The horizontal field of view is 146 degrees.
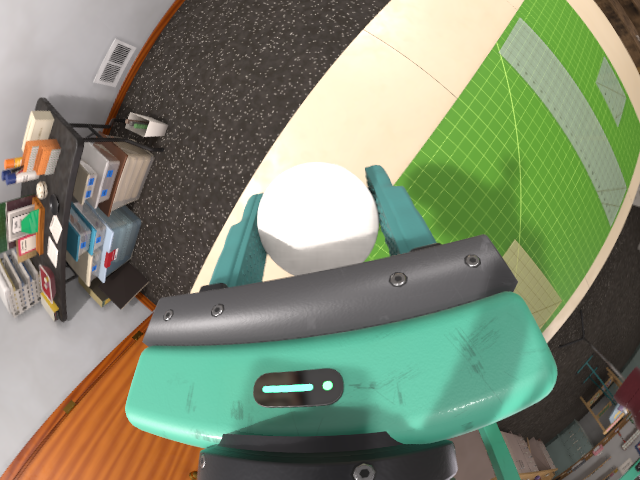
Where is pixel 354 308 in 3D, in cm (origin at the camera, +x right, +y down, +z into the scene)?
(0.8, 1.6, 5.7)

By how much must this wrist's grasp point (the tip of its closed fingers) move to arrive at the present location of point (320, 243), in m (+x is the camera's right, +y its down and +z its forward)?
(0.002, 0.030, -0.027)

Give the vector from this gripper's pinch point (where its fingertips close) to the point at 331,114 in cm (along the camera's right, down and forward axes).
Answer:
(2.1, -17.7, 22.6)

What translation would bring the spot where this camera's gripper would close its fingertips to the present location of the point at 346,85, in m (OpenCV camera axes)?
(0.046, -0.226, 0.209)

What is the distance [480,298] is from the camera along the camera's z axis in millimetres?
50

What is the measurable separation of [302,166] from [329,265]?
0.165 ft

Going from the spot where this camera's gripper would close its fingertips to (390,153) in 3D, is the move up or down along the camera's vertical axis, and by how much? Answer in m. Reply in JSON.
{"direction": "up", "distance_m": 0.115}

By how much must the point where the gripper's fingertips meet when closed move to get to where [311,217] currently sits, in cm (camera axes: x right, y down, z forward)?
(-0.2, 1.8, -3.1)

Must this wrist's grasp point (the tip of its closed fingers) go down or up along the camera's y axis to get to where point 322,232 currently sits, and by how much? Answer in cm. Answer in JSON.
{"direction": "down", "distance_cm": 2.5}

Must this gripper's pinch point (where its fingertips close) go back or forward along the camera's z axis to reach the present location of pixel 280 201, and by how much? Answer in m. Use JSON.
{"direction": "back", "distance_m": 0.032}

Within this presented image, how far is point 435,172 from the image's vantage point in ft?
1.273

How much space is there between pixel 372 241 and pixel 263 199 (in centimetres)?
5.7

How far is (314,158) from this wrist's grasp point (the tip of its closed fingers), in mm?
272

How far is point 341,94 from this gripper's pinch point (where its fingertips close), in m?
0.303

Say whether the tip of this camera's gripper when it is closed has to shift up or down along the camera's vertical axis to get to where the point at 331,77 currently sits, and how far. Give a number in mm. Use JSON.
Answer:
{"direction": "up", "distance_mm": 241}

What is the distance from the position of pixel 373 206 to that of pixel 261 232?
0.056m

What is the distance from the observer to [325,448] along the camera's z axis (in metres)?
0.031

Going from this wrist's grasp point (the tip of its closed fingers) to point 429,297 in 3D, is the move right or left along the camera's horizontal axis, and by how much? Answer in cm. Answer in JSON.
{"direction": "right", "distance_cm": 2.7}

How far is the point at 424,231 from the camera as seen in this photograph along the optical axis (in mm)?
87

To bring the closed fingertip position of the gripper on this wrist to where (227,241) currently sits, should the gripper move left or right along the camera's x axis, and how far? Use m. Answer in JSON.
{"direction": "left", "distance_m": 0.043}
